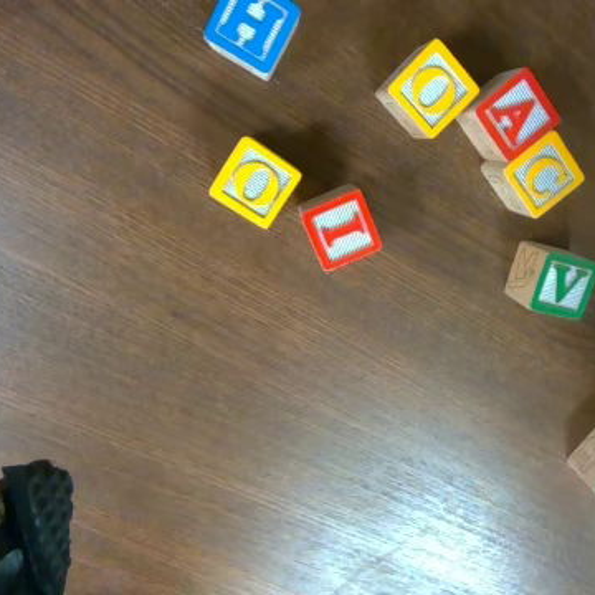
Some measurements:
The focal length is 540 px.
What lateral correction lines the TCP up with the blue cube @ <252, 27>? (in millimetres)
left 33

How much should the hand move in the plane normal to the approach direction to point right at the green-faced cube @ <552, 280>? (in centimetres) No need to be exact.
right 11; down 4

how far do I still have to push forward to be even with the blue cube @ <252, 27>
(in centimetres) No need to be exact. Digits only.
17

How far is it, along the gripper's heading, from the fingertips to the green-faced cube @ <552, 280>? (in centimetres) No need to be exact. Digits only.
17

